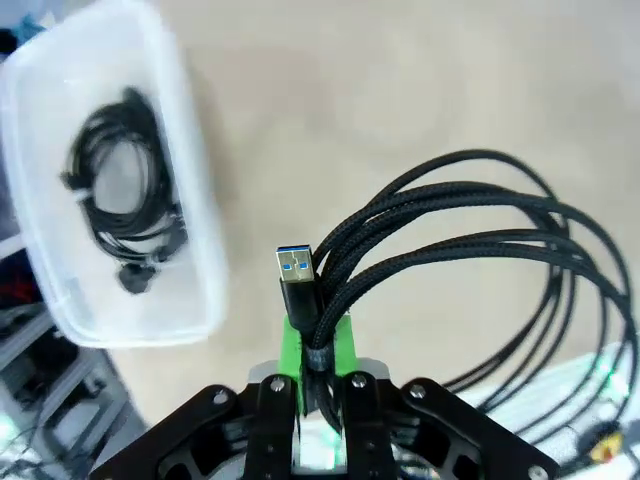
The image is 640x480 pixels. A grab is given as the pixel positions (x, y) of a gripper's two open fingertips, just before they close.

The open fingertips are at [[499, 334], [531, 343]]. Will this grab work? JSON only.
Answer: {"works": true}

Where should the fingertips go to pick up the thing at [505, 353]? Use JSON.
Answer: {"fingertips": [[500, 343], [518, 352]]}

